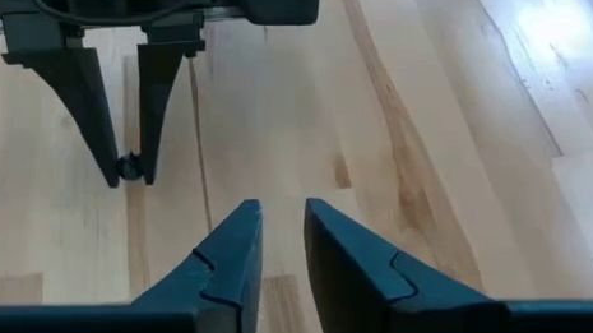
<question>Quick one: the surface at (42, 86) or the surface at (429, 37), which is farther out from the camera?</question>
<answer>the surface at (429, 37)</answer>
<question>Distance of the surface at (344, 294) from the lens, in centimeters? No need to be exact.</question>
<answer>roughly 8 centimetres</answer>
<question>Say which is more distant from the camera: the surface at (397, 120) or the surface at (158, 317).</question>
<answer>the surface at (397, 120)</answer>
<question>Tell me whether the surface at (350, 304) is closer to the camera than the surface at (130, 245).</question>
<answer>yes</answer>
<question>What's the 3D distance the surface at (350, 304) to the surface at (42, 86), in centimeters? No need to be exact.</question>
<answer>roughly 25 centimetres</answer>
